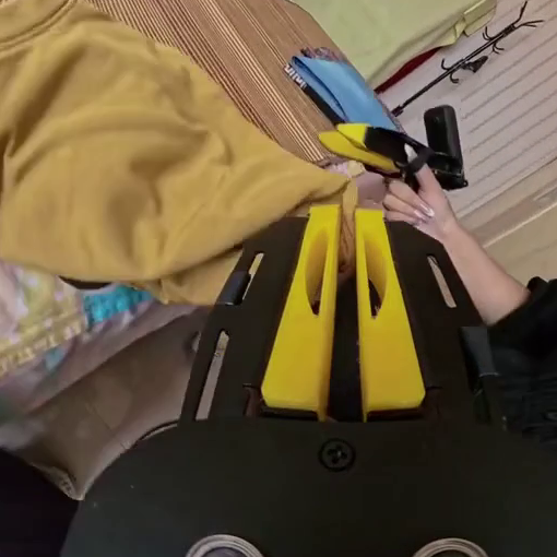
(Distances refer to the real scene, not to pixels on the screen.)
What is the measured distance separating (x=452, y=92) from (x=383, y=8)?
81.0 centimetres

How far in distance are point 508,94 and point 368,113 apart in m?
1.85

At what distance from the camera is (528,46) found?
1242mm

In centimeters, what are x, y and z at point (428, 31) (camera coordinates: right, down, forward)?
(88.1, -153.3, 134.4)

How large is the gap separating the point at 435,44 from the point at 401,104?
53.5 centimetres

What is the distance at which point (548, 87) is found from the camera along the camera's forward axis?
130.7 cm

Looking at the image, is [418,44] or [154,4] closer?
[154,4]

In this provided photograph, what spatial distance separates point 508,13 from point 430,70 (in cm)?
77.8

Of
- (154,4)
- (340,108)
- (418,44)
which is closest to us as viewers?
(154,4)

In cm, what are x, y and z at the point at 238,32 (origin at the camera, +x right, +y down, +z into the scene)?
(-11.2, -49.6, 51.2)

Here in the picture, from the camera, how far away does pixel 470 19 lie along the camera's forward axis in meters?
1.27

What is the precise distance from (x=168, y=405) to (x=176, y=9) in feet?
2.79

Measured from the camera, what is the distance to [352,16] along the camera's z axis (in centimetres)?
146.6

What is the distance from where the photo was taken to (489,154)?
177.6 cm

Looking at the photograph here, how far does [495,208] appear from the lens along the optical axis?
1922 mm

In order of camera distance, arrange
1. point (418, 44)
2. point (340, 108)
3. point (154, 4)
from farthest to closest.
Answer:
point (418, 44) > point (340, 108) > point (154, 4)

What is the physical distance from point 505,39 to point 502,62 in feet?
0.59

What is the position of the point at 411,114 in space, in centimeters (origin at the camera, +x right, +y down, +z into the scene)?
(97.3, -122.7, 194.1)

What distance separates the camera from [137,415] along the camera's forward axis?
70.0 cm

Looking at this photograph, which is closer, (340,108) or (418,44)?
(340,108)

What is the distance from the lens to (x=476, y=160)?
72.82 inches

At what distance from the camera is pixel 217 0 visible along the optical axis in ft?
1.69
